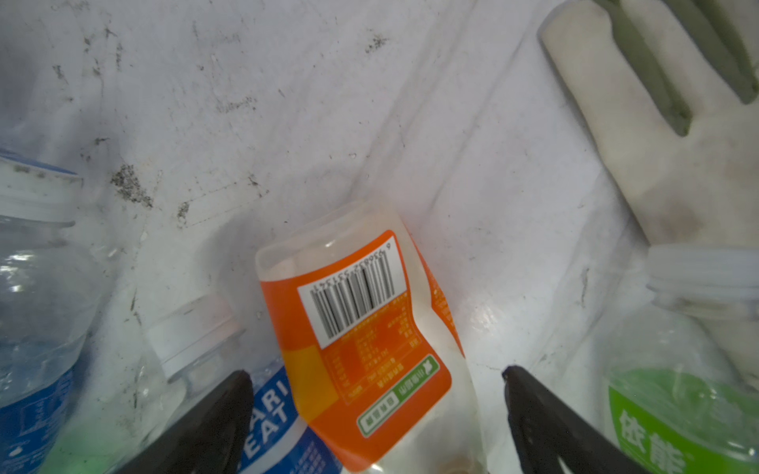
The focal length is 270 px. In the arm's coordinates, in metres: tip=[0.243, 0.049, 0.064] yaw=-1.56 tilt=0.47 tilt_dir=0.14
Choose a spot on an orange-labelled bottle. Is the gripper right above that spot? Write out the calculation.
Orange-labelled bottle: pixel (353, 328)
Going straight down, the gripper lands at: (374, 362)
Offset right in the picture ≈ -0.007 m
Offset up in the picture ≈ 0.016 m
Picture right, in the arm's axes = (cos(yaw), sin(yaw)) = (cos(-1.56), sin(-1.56)) = (0.011, -1.000)
Picture up, in the arm's axes = (-sin(yaw), cos(yaw)) = (1.000, 0.011)
Move = offset right · picture right + offset up · picture up = -0.007 · (0.011, -1.000) + 0.016 · (1.000, 0.011) = (0.016, 0.007) m
Target = tip + move = (0.243, 0.049) + (0.016, 0.007) = (0.259, 0.056) m
Length of the move = √(0.016² + 0.007²) = 0.017 m
Lined up (within 0.02 m)? 0.017 < 0.02, so yes
